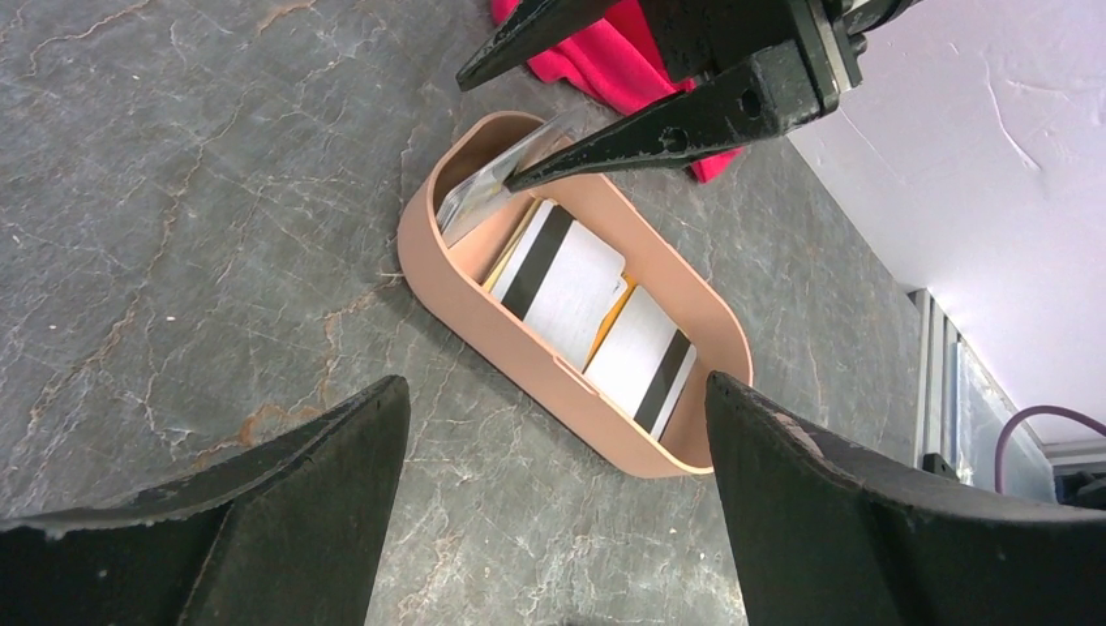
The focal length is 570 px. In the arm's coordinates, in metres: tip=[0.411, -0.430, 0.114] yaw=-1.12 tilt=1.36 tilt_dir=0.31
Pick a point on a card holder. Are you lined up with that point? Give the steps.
Card holder: pixel (444, 270)
Spot straight below the gripper: (417, 449)
Gap right in the picture ≈ -0.011 m (measured in the arm's xy plane; from this camera angle, the point appears right of the landing spot)
Gap up in the picture ≈ 0.060 m
Picture right, in the arm's axes = (cos(yaw), sin(yaw)) = (cos(-1.12), sin(-1.12)) = (0.436, -0.900)
Picture up, in the arm's axes = (-sin(yaw), cos(yaw)) = (0.900, 0.436)
Move = gap right × picture right + gap up × picture up = -0.011 × (0.436, -0.900) + 0.060 × (0.900, 0.436) = (0.049, 0.036) m
Target = tip + move = (0.411, -0.430) + (0.049, 0.036) = (0.460, -0.394) m
Distance to move = √(0.049² + 0.036²) = 0.061 m
Lined up (within 0.02 m)? 0.061 ≥ 0.02, so no
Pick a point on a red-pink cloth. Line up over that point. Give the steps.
Red-pink cloth: pixel (604, 59)
Spot straight below the gripper: (417, 449)
Gap right in the picture ≈ 0.077 m
Gap up in the picture ≈ 0.233 m
Picture right, in the arm's axes = (cos(yaw), sin(yaw)) = (cos(-1.12), sin(-1.12)) = (0.436, -0.900)
Picture up, in the arm's axes = (-sin(yaw), cos(yaw)) = (0.900, 0.436)
Move = gap right × picture right + gap up × picture up = 0.077 × (0.436, -0.900) + 0.233 × (0.900, 0.436) = (0.243, 0.032) m
Target = tip + move = (0.411, -0.430) + (0.243, 0.032) = (0.654, -0.398) m
Distance to move = √(0.243² + 0.032²) = 0.245 m
Lined up already (within 0.02 m)? 0.245 ≥ 0.02, so no
